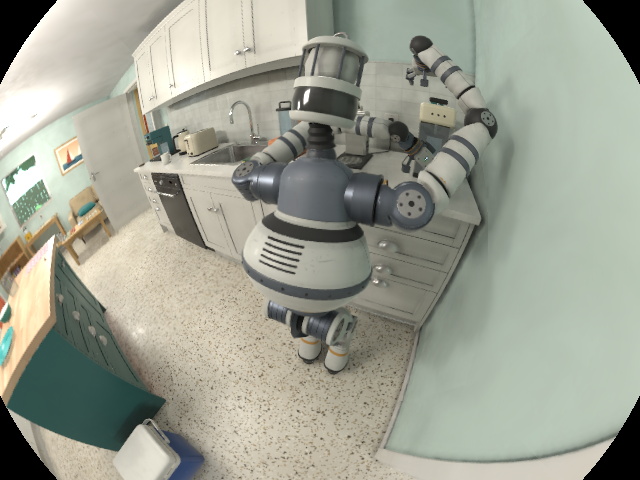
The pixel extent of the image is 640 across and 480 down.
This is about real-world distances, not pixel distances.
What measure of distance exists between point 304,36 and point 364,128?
64.6 centimetres

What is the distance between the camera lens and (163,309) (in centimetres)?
137.2

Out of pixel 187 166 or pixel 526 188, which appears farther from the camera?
pixel 187 166

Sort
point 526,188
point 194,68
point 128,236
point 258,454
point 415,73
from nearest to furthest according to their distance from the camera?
point 526,188 < point 415,73 < point 258,454 < point 194,68 < point 128,236

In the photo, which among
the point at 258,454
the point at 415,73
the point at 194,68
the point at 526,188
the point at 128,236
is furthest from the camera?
the point at 128,236

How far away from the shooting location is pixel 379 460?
0.583m

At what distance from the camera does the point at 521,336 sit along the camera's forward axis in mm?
235

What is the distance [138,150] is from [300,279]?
3.775 m

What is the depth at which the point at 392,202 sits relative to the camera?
1.320 ft

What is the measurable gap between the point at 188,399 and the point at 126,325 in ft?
3.149

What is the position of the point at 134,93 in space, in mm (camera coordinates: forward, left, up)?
(1882, 2920, 2306)

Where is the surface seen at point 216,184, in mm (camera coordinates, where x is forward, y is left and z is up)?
(1185, 637, 342)

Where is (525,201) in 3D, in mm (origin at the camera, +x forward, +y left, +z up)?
(322, -467, 88)

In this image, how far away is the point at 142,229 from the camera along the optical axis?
235.3 centimetres

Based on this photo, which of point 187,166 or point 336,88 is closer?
point 336,88

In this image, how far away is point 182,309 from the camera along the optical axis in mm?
1388

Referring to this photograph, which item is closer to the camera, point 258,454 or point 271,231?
point 271,231

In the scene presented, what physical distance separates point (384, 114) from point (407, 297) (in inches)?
40.74

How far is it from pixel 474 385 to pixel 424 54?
81.2cm

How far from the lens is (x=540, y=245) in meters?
0.248

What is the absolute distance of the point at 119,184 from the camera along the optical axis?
223.5 centimetres

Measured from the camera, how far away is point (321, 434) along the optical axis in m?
0.771

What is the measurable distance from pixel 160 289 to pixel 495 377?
7.244 ft
